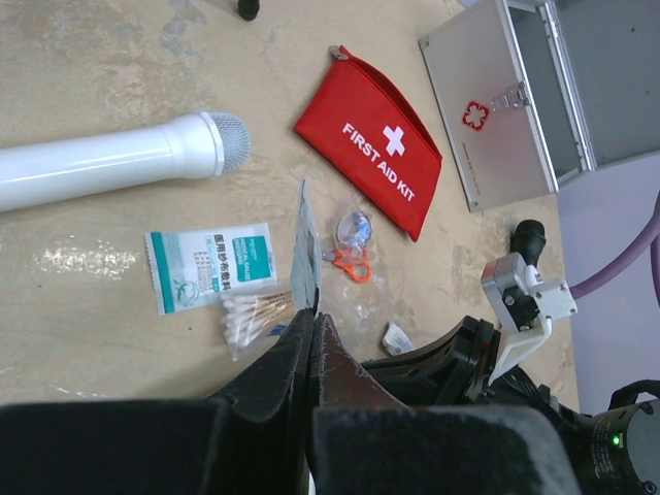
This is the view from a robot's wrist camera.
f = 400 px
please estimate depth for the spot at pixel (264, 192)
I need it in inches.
13.8
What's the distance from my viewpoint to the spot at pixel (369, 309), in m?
0.416
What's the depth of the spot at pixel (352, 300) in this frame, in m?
0.401
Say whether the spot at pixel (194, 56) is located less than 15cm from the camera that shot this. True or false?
False
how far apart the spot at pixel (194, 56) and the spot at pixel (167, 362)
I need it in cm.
24.0
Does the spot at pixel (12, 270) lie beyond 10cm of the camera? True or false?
True
